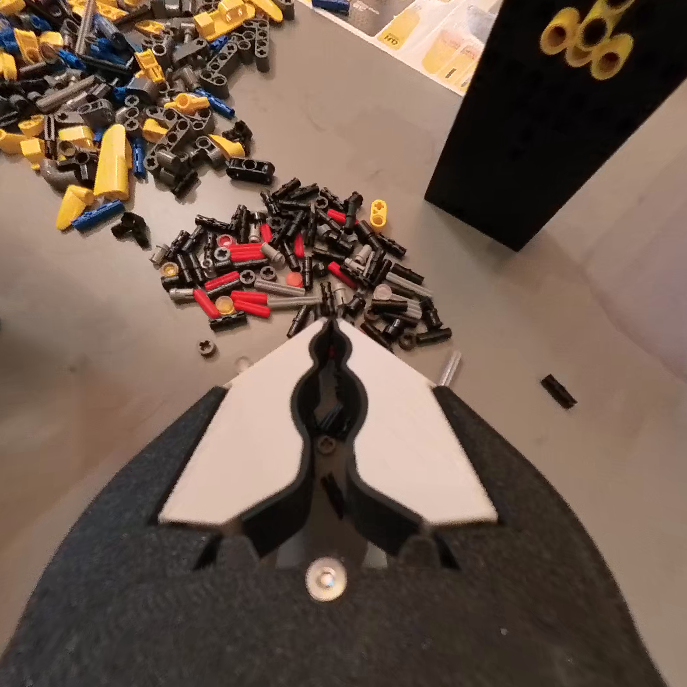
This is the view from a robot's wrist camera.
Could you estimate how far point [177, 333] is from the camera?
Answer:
Point [177, 333] sits about 6.1 in away.
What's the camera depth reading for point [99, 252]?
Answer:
Somewhere near 6.5 in.
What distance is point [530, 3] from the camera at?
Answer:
4.3 in.
